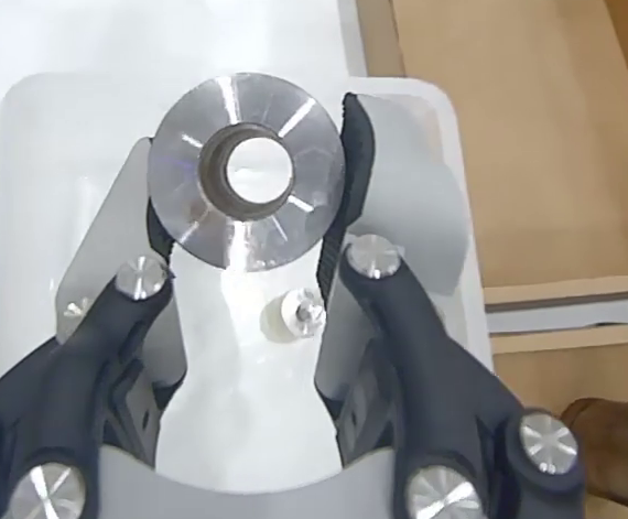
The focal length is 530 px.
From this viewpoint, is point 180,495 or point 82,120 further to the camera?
point 82,120

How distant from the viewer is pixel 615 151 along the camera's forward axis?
1.209ft

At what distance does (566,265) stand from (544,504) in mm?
306

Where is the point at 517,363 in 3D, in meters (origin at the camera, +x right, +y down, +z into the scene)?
(0.118, 0.059, 0.335)

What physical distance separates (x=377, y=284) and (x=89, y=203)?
0.250 m

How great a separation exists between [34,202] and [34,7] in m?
0.131

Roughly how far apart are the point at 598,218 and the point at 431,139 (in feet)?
0.584

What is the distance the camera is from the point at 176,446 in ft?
0.957

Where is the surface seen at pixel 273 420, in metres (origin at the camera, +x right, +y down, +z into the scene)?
(-0.023, 0.084, 0.304)

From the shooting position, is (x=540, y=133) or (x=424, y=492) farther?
(x=540, y=133)

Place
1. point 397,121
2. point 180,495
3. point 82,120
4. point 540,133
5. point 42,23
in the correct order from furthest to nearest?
point 540,133, point 42,23, point 82,120, point 397,121, point 180,495

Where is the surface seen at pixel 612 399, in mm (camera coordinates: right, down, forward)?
(176, 82, 344)

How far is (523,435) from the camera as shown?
0.078 metres

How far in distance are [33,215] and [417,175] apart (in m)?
0.254

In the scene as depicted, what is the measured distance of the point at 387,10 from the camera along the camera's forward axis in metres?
0.285

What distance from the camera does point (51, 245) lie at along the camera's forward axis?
28.6 centimetres

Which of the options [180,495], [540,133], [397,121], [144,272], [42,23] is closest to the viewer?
[180,495]

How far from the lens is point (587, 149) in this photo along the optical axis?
14.34 inches

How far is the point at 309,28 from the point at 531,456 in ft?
1.049

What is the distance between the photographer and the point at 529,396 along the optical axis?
1.098ft

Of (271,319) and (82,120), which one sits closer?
(82,120)

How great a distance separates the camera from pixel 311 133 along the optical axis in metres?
0.104

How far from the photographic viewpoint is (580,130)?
36.6 centimetres
